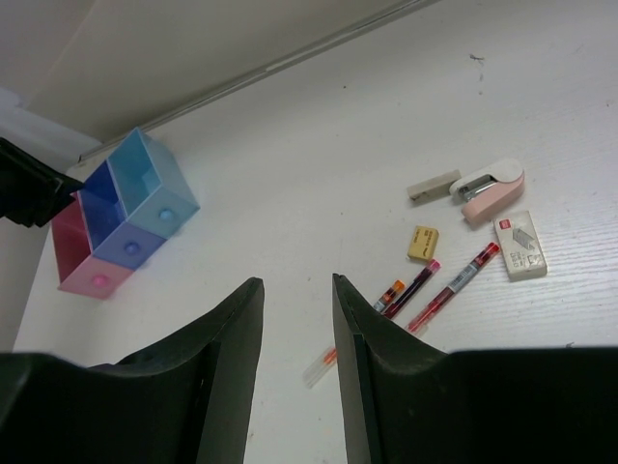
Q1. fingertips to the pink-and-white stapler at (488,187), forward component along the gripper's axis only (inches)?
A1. 7.1 in.

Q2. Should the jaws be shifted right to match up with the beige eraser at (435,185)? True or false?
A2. True.

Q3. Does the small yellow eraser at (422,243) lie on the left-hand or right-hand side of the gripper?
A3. Right.

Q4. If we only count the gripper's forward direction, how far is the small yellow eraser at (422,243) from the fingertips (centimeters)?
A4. 15.3 cm.

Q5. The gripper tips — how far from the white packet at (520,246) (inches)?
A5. 10.2 in.

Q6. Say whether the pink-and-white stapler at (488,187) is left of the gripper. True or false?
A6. False.

